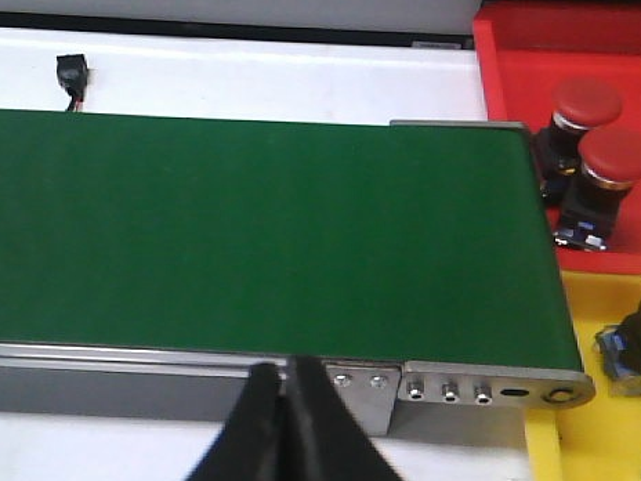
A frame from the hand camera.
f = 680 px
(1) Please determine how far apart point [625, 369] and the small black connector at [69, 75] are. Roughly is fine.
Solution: 407 millimetres
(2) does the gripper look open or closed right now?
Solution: closed, or very nearly
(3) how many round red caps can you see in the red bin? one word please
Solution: two
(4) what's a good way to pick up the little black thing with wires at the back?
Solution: grip it gently by its black body and don't tug on the wires.
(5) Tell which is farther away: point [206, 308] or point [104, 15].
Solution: point [104, 15]
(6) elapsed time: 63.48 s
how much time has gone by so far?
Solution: 63.48 seconds
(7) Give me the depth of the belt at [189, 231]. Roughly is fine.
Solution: 332 millimetres
